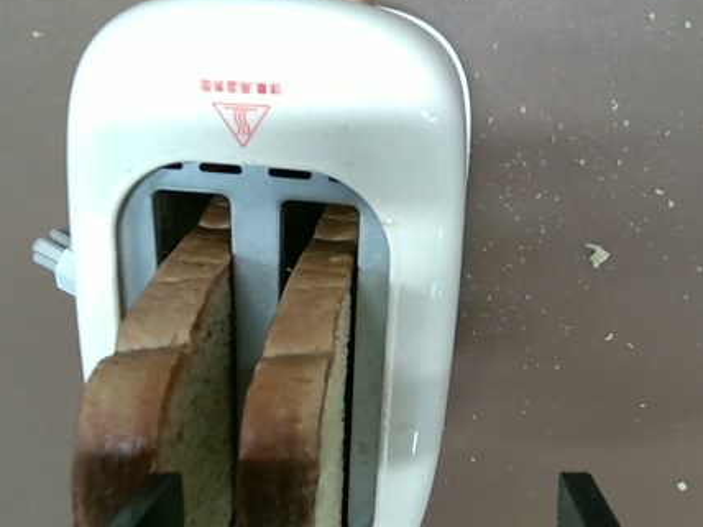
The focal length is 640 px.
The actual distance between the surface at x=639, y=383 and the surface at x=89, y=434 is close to 31.9 centimeters.
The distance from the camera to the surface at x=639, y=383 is 37.1 centimeters.
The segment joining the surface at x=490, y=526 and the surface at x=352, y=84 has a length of 34.0 centimeters.
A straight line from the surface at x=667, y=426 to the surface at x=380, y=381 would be 25.4 centimeters long.
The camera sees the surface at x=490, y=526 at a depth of 42.1 centimeters.
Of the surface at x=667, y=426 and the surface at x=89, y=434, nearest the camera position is the surface at x=89, y=434.
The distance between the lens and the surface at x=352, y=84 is 18.5 centimeters.
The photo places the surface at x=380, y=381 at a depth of 21.5 centimeters.
